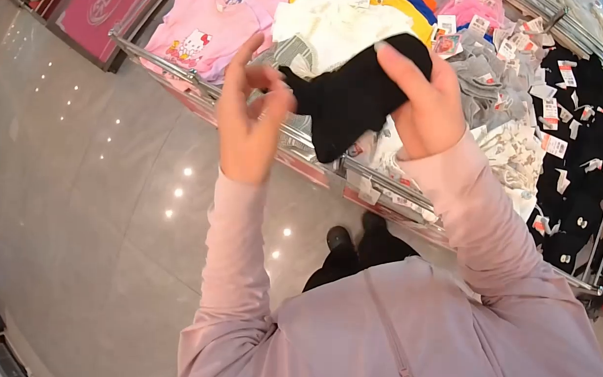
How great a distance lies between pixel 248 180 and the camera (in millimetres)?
270

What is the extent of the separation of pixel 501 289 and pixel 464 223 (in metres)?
0.106

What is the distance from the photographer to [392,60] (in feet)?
0.656

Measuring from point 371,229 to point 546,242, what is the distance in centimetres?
83.7

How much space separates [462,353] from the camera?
0.210 metres

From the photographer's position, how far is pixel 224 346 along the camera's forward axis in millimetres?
295

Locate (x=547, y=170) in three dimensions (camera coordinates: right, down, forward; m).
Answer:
(0.618, -0.034, 0.578)

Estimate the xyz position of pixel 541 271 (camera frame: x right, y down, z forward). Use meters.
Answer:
(0.267, 0.105, 0.255)

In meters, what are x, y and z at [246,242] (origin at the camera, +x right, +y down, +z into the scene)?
(-0.058, 0.056, 0.307)

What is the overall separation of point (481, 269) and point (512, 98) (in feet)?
1.814

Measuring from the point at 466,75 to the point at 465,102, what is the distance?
69mm

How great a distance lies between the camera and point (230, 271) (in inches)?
12.59

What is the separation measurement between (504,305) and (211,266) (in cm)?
33.3

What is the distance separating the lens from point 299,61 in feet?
2.209

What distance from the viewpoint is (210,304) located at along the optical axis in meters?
0.338

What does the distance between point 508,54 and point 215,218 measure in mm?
820

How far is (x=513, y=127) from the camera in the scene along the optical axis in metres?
0.579

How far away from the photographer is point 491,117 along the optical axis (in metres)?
0.601
